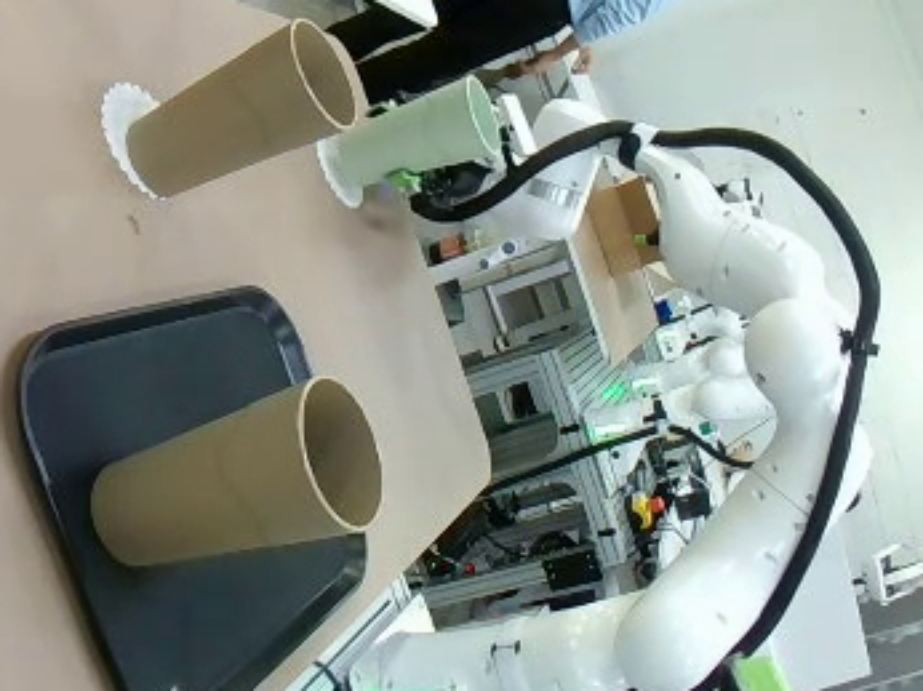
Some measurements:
Can you tell whether the cup seen at x=273, y=473 is broader than 9.3 centimetres? True or false?
false
Which one is more in the foreground, the cup seen at x=273, y=473 or the black tray?
the cup
I'd like the real length of the cup seen at x=273, y=473, please. (Unit: cm)
17.2 centimetres
